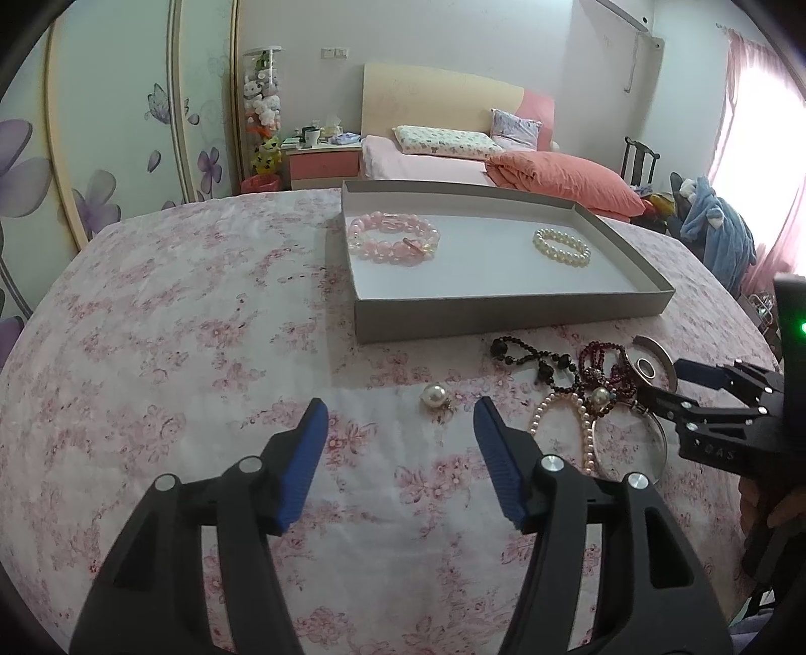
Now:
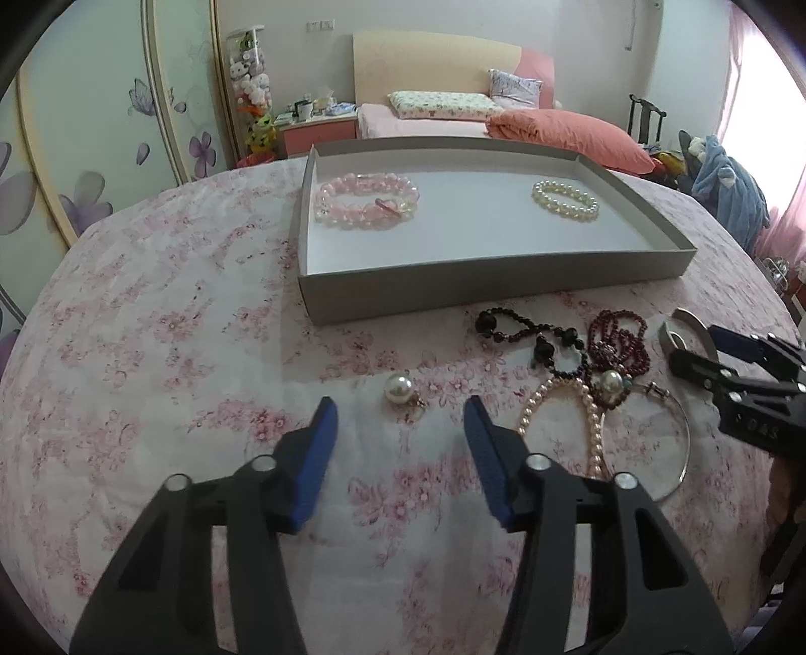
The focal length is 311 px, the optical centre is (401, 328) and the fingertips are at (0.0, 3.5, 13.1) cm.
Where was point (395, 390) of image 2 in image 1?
[432, 396]
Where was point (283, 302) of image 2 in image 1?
[327, 321]
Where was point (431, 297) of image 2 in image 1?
[456, 325]
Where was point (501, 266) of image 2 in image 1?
[509, 303]
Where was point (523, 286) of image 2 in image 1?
[526, 320]
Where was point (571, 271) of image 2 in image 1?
[565, 309]
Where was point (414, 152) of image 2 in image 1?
[431, 196]
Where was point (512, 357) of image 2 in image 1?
[519, 376]
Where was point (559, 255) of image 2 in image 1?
[557, 295]
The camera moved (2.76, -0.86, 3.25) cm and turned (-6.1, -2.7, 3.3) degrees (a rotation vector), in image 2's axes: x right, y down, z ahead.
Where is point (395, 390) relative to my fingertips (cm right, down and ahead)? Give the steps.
In image 1: (432, 396)
Lens distortion: small
With the camera's turn undone = (432, 396) rotated by (6.1, 2.7, -3.3) degrees = (449, 360)
Parallax in x = 449 - 395 = 54 px
Pixels from centre = 449 - 401 = 48 px
Depth = (focal length * move right - pixels from centre * move ahead) / parallax = (311 * 2.76 - 48 * 3.25) / 54 = (858.36 - 156) / 54 = 702.36 / 54 = 13.0 cm
Right of the camera = (x - centre x) * depth / focal length = (395 - 401) * 13.0 / 311 = -0.3 cm
Down from the camera = (y - centre y) * depth / focal length = (390 - 328) * 13.0 / 311 = 2.6 cm
Offset = (right, down, depth) - fingertips = (-0.3, 2.6, 13.0) - (0.0, 3.5, 13.1) = (-0.3, -0.9, -0.1) cm
Between the fingers? yes
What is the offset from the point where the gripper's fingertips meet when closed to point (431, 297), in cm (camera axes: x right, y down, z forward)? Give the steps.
In image 1: (456, 325)
Lens distortion: small
With the camera's turn undone = (456, 325) rotated by (6.1, 2.7, -3.3) degrees = (470, 288)
Parallax in x = 470 - 431 = 39 px
Pixels from centre = 470 - 401 = 69 px
Depth = (focal length * move right - pixels from centre * move ahead) / parallax = (311 * 2.76 - 69 * 3.25) / 39 = (858.36 - 224.25) / 39 = 634.11 / 39 = 16.3 cm
Right of the camera = (x - centre x) * depth / focal length = (431 - 401) * 16.3 / 311 = 1.6 cm
Down from the camera = (y - centre y) * depth / focal length = (297 - 328) * 16.3 / 311 = -1.6 cm
Offset = (right, down, depth) - fingertips = (1.6, -1.6, 16.3) - (0.0, 3.5, 13.1) = (1.6, -5.1, 3.2) cm
Between the fingers? no
